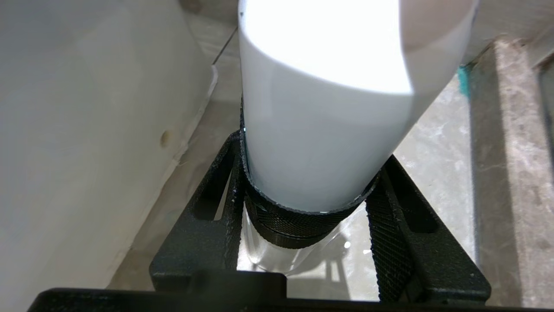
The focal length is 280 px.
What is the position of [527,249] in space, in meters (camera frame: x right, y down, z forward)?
(0.217, 0.085, 0.240)

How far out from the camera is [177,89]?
10.92 inches

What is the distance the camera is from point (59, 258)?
18.2 cm

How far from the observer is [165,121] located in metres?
0.269

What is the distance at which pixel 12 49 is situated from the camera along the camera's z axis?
12.5 centimetres

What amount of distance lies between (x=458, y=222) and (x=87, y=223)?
349 mm

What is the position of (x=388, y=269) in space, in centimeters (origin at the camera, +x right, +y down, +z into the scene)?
(3.5, 3.7, 8.8)

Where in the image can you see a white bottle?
(320,108)

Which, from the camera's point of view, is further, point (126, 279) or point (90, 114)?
point (126, 279)

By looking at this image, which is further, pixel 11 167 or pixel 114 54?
pixel 114 54

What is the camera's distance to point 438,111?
37.1cm

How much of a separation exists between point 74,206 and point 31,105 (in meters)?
0.074

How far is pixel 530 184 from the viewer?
10.62 inches

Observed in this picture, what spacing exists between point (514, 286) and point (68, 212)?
34.9 centimetres

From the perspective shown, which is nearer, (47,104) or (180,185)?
(47,104)

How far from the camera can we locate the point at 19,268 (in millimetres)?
154

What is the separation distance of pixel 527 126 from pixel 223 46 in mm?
391

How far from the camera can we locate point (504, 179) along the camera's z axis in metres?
0.280
